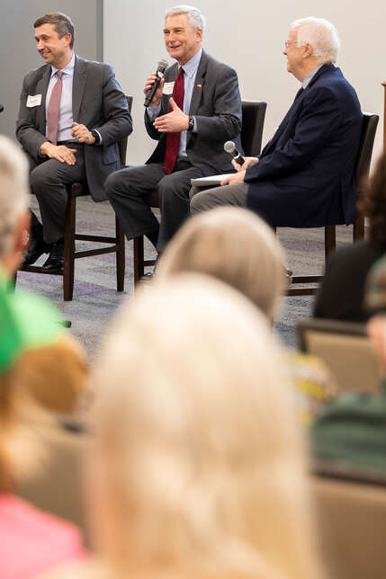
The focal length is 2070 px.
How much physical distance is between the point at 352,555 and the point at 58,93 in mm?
8618

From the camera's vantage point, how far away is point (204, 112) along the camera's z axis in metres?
10.3

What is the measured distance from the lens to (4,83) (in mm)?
18140

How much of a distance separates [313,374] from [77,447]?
2.09ft

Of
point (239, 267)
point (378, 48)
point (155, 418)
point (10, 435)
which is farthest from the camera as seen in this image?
point (378, 48)

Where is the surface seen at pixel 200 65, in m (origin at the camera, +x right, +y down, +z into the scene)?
(0.04, -1.14, 10.48)

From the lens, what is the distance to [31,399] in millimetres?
3509

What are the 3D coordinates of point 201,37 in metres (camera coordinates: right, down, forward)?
(0.04, -1.31, 10.70)

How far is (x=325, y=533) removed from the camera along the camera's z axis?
2.37 metres

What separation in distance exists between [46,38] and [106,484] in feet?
31.1

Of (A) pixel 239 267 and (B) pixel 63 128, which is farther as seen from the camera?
(B) pixel 63 128

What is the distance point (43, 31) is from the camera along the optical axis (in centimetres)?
1071

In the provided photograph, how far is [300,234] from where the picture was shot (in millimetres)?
14787

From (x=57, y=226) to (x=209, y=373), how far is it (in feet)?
30.0

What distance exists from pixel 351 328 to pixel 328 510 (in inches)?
55.0

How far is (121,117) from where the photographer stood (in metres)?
10.8

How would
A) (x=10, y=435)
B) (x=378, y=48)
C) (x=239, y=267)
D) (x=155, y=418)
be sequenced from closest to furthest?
(x=155, y=418), (x=10, y=435), (x=239, y=267), (x=378, y=48)

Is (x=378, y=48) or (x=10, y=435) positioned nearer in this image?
(x=10, y=435)

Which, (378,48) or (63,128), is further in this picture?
(378,48)

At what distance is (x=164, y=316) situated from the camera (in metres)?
1.37

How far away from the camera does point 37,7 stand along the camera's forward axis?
712 inches

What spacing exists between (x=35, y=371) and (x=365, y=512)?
1.34 meters

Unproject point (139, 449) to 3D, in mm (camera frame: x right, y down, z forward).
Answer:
(-34, 103, 1338)
